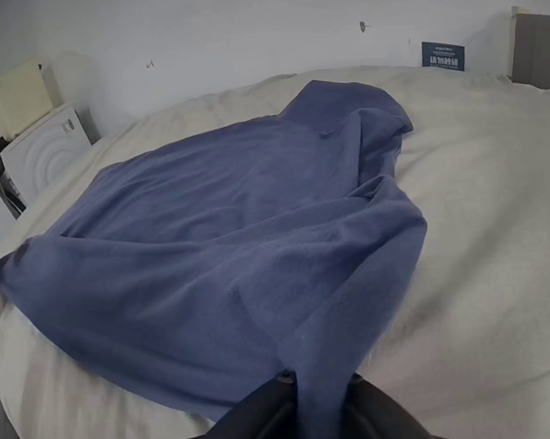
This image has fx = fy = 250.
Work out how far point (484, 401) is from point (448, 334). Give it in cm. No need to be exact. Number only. 4
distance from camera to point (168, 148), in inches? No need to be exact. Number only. 15
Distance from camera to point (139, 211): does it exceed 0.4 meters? No
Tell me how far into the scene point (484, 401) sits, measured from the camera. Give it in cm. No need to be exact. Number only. 7
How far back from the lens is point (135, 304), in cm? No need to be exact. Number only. 17
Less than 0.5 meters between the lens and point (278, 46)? No
